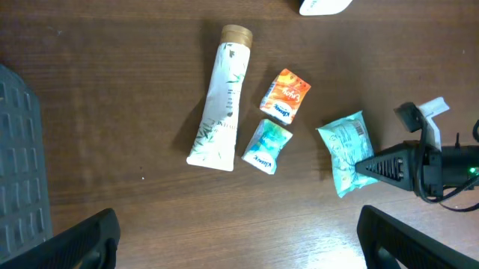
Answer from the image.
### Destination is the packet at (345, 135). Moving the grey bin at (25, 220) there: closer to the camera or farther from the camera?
Farther.

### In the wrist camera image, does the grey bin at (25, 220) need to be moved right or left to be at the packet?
Right.

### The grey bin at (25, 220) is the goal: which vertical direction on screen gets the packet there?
Down.

